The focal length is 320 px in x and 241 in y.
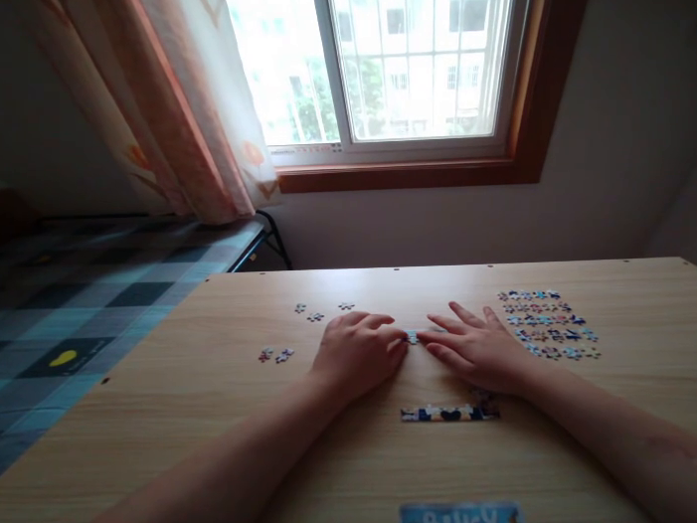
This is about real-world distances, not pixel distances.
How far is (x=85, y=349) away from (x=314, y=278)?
1.530 ft

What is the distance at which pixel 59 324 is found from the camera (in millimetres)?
750

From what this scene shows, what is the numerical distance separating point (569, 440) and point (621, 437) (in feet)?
0.165

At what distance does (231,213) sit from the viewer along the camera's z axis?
111.4cm

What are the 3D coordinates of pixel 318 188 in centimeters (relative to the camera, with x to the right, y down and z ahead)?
(-10.2, -34.8, 117.7)

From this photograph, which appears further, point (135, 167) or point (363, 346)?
point (135, 167)

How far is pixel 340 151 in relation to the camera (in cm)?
117.7

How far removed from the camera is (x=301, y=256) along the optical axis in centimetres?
133.0

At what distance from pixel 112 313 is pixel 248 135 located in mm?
784

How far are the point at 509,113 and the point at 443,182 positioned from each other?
0.368 metres

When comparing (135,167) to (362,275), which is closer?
(362,275)

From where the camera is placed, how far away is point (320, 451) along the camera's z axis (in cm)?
29.7

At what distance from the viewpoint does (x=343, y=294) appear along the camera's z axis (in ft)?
1.774

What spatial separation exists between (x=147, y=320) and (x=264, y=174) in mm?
715

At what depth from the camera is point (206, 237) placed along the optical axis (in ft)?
3.727

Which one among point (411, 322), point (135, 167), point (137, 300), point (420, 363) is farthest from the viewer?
point (135, 167)

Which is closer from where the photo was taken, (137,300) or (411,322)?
(411,322)

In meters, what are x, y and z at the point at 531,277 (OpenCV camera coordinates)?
(0.321, 0.036, 0.514)

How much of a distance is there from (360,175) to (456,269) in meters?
0.733

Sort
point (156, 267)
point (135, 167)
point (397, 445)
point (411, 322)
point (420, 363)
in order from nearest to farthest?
point (397, 445)
point (420, 363)
point (411, 322)
point (156, 267)
point (135, 167)

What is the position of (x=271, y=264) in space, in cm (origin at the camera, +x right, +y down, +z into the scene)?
(-28.6, 1.9, 128.9)

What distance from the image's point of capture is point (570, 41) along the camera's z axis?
0.782 meters

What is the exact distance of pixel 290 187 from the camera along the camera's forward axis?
3.909ft
